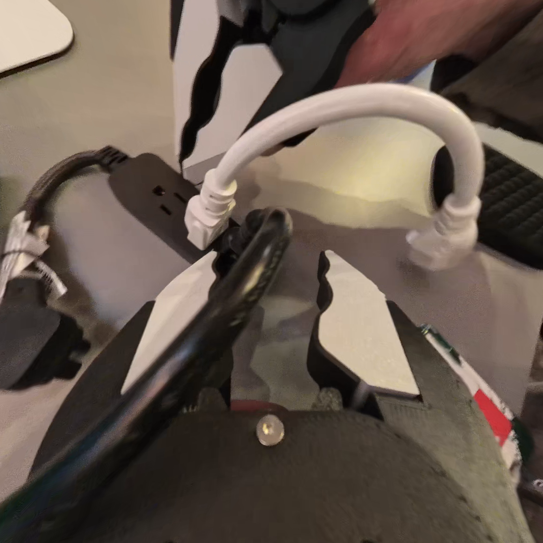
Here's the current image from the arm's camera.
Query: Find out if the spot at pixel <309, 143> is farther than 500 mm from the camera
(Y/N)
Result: N
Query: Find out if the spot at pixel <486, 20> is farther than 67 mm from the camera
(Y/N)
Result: Y
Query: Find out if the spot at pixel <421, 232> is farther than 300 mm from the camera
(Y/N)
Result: N
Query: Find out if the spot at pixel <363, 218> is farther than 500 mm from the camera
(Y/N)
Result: N
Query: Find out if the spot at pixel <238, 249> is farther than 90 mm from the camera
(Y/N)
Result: Y
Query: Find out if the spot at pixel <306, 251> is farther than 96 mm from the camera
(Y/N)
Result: Y
